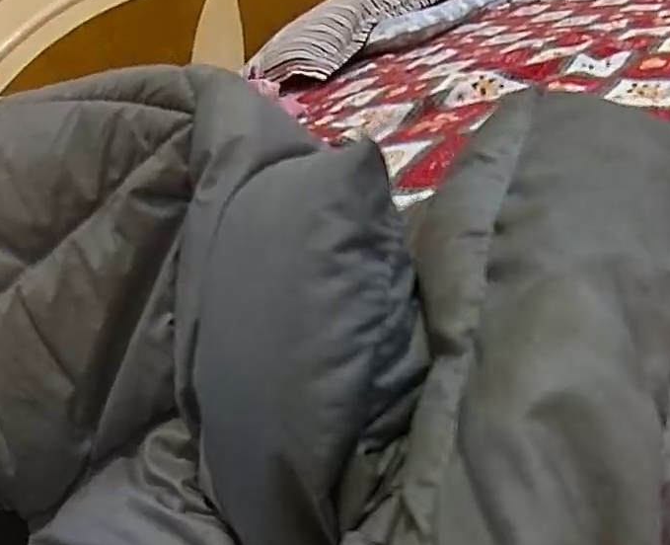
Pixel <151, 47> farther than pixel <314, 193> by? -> 120.2 cm
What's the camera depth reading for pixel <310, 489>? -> 9.2 cm
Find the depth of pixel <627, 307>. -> 7.7 cm
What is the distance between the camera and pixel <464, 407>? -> 7.6 cm
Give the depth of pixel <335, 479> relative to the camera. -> 9.1 cm
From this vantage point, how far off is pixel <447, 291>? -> 9.0 cm
